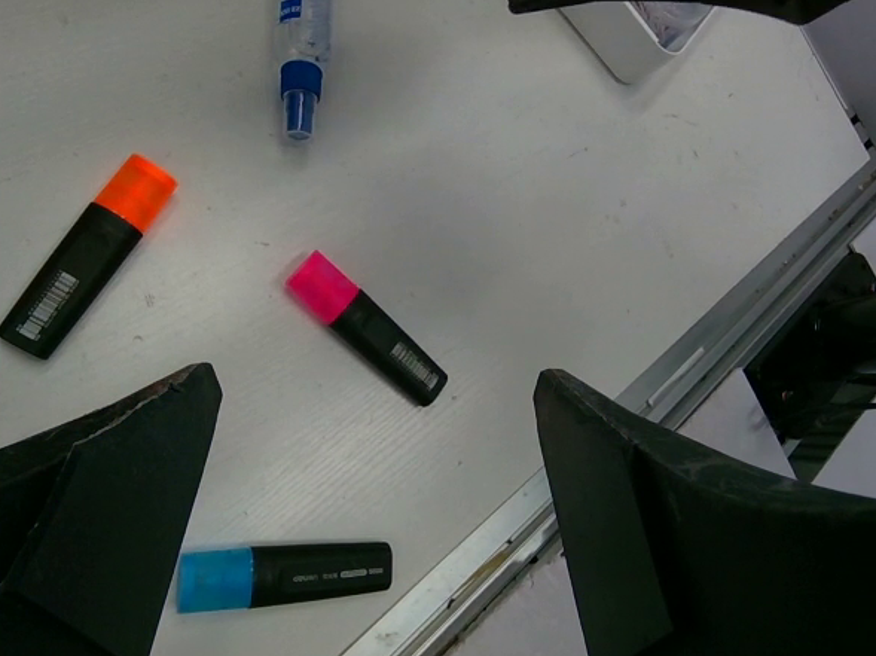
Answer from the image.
With y pointing up, when moving the mouse from the blue highlighter at (x=284, y=574) to the orange highlighter at (x=87, y=255), is the vertical offset positive or negative? Positive.
If I stand where the camera is, which way do I move my hand to go from the metal rail at (x=733, y=339) to the pink highlighter at (x=366, y=326), left or right? Left.
Would the left-right distance between the orange highlighter at (x=87, y=255) and the pink highlighter at (x=366, y=326) start shrinking if the orange highlighter at (x=87, y=255) rolled toward the right of the picture? Yes.
If a second camera were placed far out along the first camera's view direction, facing back at it, which object would it see as closer, the metal rail at (x=733, y=339) or the blue highlighter at (x=284, y=574)? The metal rail.
If y coordinates were measured upward from the bottom edge of the photo, which of the metal rail at (x=733, y=339) or the blue highlighter at (x=284, y=574) would have the smaller y? The blue highlighter.
If someone denied that the metal rail at (x=733, y=339) is farther from the camera than the blue highlighter at (x=284, y=574), would they be right or wrong? Wrong.
